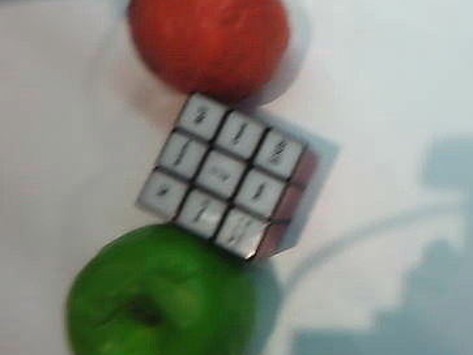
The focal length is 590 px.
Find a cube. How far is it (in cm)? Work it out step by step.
Location: (229, 176)
Edge pixels: (201, 237), (257, 119)
Size in the image = sqrt((257 - 201)^2 + (237 - 119)^2) = 131 px
Real size: about 5.5 cm
Distance = focal length * real size / size in the image = 590 * 5.5 / 131 = 24.8 cm
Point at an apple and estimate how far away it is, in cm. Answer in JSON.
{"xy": [160, 309], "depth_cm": 23.9}
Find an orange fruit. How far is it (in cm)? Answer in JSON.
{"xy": [209, 20], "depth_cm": 24.5}
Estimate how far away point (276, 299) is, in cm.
30.3
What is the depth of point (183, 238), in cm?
25.7
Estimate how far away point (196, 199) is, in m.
0.25
